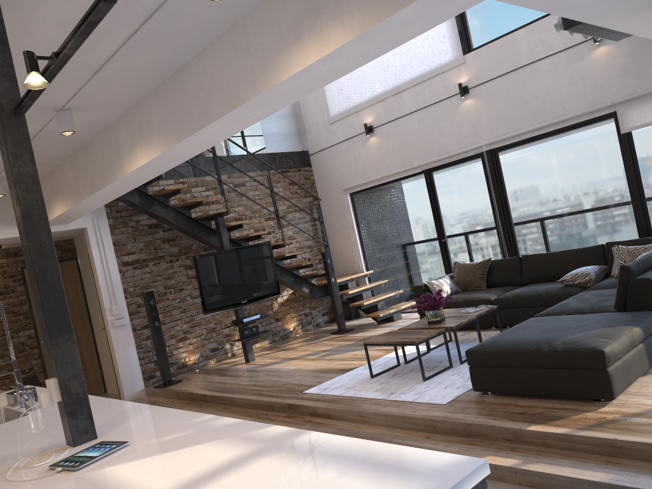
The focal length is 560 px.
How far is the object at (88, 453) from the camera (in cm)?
215.3
